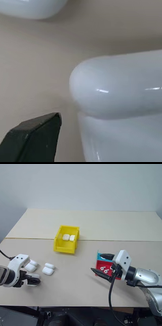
The surface at (109,156) is how far from the camera?
Options: 2.1 cm | 10.1 cm | 6.0 cm | 3.6 cm
10.1 cm
Say how far the open white case at (144,117) is from the surface at (81,140).
Options: 3.3 cm | 1.6 cm
3.3 cm
Could you work out the distance between the surface at (50,148) and the surface at (24,11)?
Options: 2.2 cm | 4.7 cm | 1.5 cm | 3.2 cm
4.7 cm
how far away is the surface at (109,156) from the surface at (94,105)
Options: 2.3 cm | 4.8 cm
2.3 cm
Estimate depth: the surface at (94,105).
Options: 9.1 cm | 33.4 cm | 17.5 cm
9.1 cm
